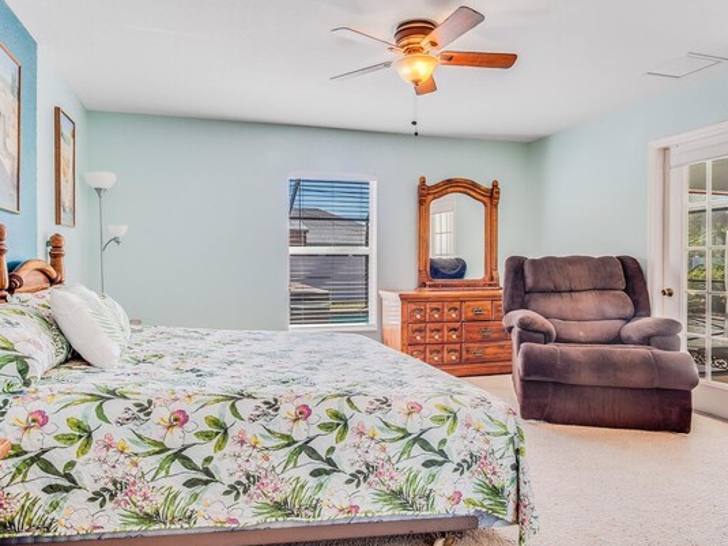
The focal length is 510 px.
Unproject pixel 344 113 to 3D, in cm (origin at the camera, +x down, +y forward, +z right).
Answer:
(-144, 455, -18)

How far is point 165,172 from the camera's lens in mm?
4571

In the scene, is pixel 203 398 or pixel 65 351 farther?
pixel 65 351

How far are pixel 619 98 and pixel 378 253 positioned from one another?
8.37 feet

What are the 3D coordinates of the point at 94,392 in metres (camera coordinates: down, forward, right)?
(0.40, 1.66, -0.91)

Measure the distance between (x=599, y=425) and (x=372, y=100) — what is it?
9.66 feet

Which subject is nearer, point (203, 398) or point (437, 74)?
point (203, 398)

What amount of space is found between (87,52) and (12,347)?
90.8 inches

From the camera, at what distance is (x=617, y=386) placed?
11.1 ft

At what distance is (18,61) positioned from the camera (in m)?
2.64

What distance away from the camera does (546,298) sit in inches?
162

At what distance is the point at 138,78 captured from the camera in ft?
11.7

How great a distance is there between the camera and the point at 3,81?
2.42 meters

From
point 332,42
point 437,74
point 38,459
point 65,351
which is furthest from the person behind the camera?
point 437,74

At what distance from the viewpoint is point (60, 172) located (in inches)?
135

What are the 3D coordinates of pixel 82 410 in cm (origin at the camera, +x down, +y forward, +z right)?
(45, 162, -92)

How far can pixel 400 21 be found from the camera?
275cm

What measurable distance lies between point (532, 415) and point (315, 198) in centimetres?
292

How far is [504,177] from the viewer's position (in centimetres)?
578

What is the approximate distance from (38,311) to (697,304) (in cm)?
441

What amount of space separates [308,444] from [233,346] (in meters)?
1.09

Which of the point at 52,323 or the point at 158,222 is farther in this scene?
the point at 158,222

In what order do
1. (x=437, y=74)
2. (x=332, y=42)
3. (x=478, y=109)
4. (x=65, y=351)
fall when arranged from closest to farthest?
(x=65, y=351)
(x=332, y=42)
(x=437, y=74)
(x=478, y=109)
